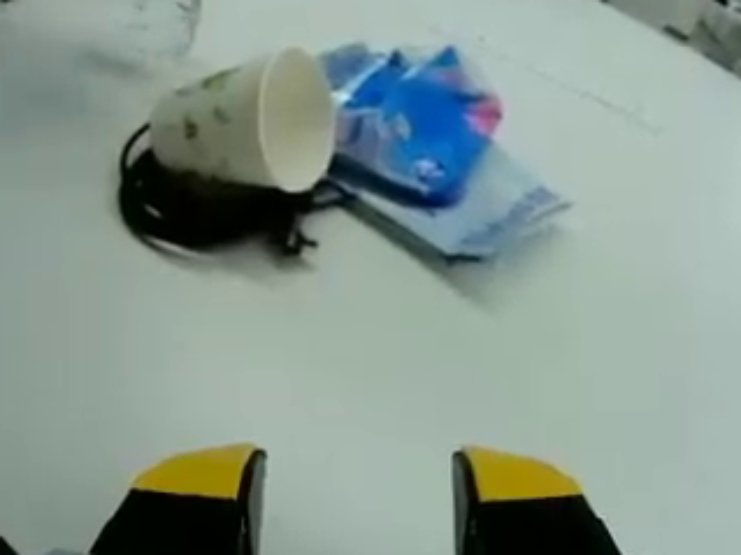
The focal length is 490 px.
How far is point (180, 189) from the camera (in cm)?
25.7
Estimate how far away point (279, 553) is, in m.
0.146
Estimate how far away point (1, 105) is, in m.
0.308
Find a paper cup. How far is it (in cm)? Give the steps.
Position in the image: (254, 124)
Opposite edges: (241, 68), (241, 182)
Size in the image = 182 - 68 = 114 px
True size ~ 5.4 cm
Depth = focal length * true size / size in the image = 490 * 5.4 / 114 = 23.2 cm
